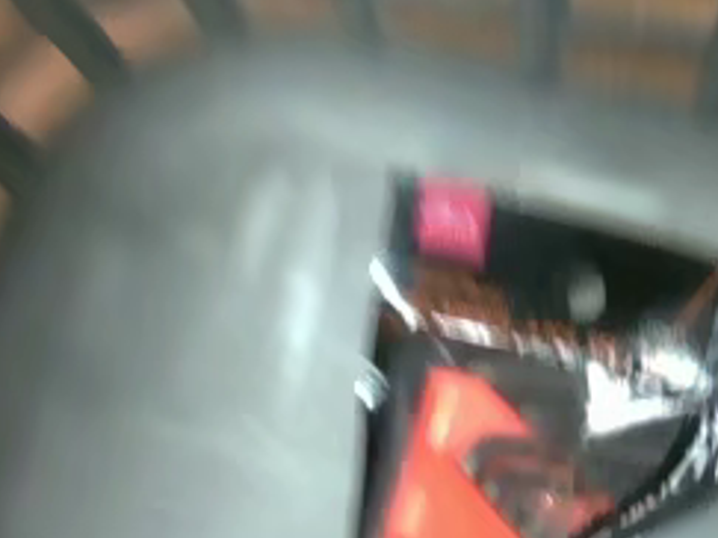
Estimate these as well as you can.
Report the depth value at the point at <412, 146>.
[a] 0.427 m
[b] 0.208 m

b

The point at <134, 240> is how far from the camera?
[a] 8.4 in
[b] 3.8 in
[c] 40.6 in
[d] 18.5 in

a

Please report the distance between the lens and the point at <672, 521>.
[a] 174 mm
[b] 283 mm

a

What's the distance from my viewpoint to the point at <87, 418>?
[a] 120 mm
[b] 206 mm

b

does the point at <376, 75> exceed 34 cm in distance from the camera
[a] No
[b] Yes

a

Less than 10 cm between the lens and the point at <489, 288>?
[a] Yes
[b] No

b

